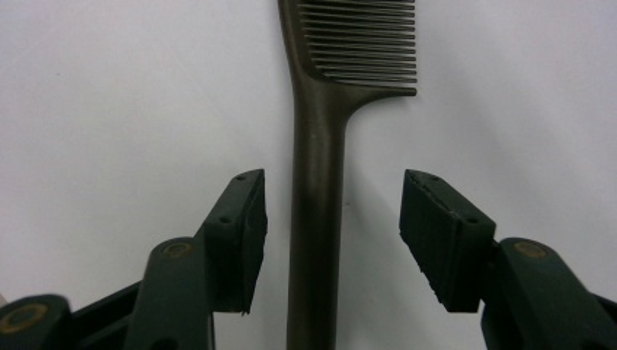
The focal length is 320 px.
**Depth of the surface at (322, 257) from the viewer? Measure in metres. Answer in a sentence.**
The estimated depth of the surface at (322, 257) from the camera is 0.094 m.

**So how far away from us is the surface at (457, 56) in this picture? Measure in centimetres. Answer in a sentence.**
The surface at (457, 56) appears at a camera distance of 12.0 cm.

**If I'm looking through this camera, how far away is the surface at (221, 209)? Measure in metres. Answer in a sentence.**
Measured from the camera, the surface at (221, 209) is 0.073 m away.

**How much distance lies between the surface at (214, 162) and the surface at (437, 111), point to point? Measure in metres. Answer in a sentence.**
distance from the surface at (214, 162) to the surface at (437, 111) is roughly 0.089 m

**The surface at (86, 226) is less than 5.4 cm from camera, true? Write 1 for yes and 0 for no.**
0

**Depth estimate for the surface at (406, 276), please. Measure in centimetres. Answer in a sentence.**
Along the camera's viewing axis, the surface at (406, 276) is 12.9 cm out.

